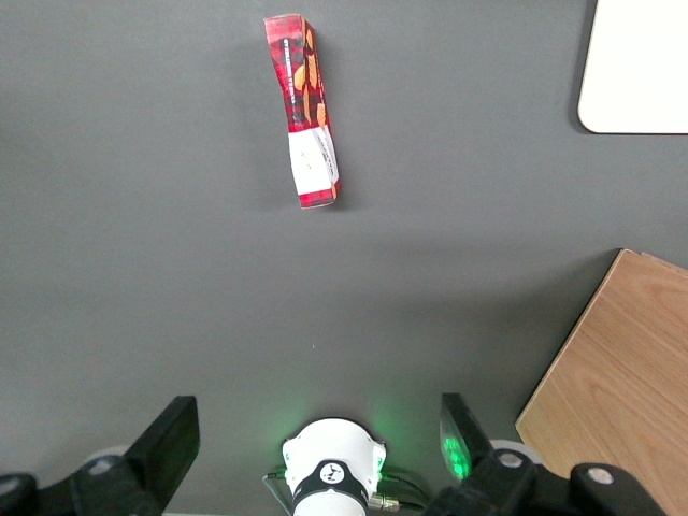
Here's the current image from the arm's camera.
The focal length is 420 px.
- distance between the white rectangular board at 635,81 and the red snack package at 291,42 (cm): 45.0
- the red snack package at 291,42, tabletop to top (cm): 10.9
